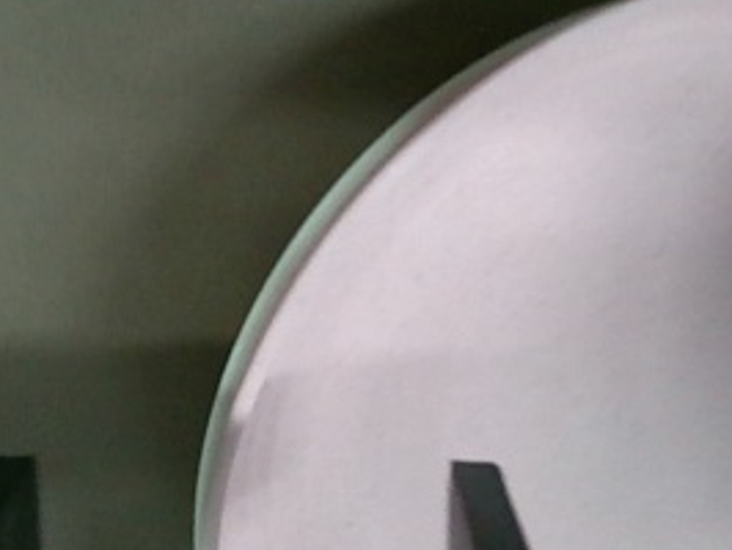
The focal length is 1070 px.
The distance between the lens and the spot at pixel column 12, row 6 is 18 centimeters.
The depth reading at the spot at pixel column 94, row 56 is 18 centimeters.
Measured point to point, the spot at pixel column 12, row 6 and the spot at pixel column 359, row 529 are 12 centimeters apart.
